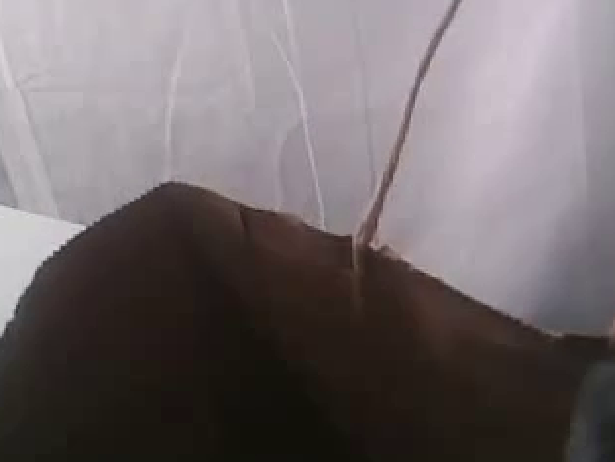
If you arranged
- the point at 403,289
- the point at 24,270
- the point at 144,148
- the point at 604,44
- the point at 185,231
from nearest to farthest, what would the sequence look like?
the point at 403,289 < the point at 185,231 < the point at 604,44 < the point at 24,270 < the point at 144,148

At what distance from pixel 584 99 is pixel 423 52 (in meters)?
0.111

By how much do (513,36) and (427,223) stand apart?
17.0 cm

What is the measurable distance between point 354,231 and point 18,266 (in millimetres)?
266

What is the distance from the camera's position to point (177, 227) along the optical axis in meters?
0.284

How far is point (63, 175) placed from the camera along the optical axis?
37.53 inches

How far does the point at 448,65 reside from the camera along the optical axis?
667 mm

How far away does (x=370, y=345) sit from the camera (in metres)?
0.262

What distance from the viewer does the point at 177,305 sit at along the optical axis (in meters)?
0.282

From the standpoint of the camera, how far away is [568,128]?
25.10 inches

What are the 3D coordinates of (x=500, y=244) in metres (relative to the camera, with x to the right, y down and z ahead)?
(0.137, 0.009, 0.712)

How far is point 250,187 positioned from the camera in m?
0.818

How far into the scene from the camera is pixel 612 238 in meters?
0.658

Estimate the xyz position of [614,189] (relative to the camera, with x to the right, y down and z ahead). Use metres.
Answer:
(0.194, -0.027, 0.640)

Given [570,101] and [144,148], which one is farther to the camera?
[144,148]

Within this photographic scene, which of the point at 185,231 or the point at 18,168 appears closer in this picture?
the point at 185,231

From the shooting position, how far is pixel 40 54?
90.2 cm

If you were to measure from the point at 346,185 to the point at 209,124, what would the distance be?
5.36 inches

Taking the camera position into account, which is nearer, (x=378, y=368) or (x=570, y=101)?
(x=378, y=368)

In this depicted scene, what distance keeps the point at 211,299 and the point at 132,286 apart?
28 millimetres

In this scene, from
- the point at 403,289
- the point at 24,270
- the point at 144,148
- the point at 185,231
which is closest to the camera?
the point at 403,289

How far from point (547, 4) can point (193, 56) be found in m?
0.305

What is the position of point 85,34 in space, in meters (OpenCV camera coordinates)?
(-0.201, -0.178, 0.854)
